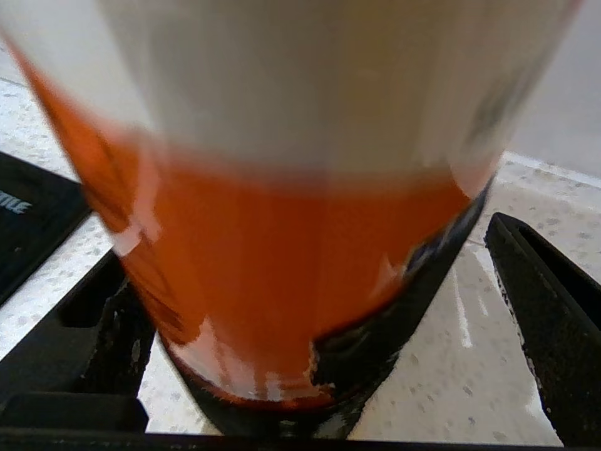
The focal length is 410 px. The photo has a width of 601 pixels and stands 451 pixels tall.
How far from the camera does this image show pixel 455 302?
0.15 meters

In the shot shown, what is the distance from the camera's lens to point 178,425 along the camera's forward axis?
12.9 centimetres

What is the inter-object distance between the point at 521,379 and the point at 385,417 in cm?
4.8

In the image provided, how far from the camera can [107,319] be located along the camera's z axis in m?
0.08

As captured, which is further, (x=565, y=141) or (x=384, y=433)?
(x=565, y=141)

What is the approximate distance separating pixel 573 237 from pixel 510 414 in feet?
0.27

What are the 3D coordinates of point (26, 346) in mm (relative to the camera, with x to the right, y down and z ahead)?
(-48, 21, 70)

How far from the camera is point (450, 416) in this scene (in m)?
0.13

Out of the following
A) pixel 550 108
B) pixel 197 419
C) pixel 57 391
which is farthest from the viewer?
pixel 550 108

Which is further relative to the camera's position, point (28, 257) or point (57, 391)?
point (28, 257)

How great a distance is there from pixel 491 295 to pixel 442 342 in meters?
0.03

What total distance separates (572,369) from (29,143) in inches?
9.73

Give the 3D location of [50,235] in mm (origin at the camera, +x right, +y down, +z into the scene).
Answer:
(-106, 4, 172)

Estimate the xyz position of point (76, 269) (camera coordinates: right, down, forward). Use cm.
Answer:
(-9.1, 1.8, 16.5)

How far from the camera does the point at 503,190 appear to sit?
0.600ft

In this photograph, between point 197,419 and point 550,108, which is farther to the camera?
point 550,108

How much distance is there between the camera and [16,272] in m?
0.16

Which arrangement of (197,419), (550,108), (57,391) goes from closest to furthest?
(57,391) → (197,419) → (550,108)

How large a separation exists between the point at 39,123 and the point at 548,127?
0.25 metres

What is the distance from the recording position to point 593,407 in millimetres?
74

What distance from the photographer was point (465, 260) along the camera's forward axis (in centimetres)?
16.4

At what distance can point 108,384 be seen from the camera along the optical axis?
0.242ft

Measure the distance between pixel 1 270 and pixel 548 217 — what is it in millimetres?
226
